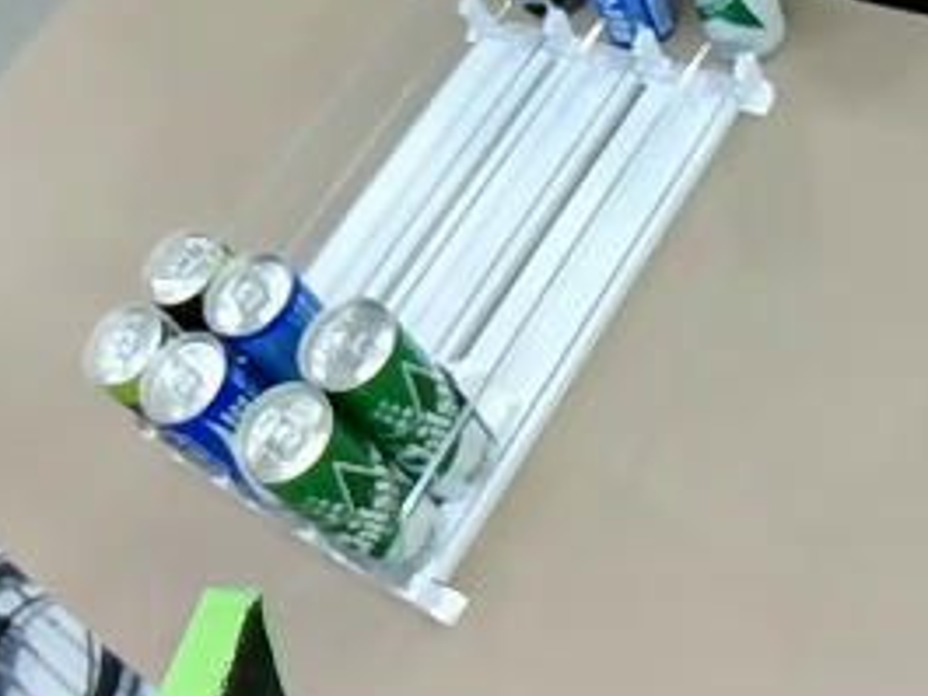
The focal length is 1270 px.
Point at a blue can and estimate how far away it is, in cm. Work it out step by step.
Pixel: (260, 306)
Edges: (236, 349), (300, 285)
Apparent span = sqrt((300 - 236)^2 + (349 - 285)^2) = 91 px
Actual span ≈ 4.6 cm
Depth = focal length * actual span / apparent span = 1270 * 4.6 / 91 = 64.2 cm
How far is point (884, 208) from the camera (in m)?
0.720
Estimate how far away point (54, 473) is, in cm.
77.8
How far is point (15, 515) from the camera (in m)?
0.765
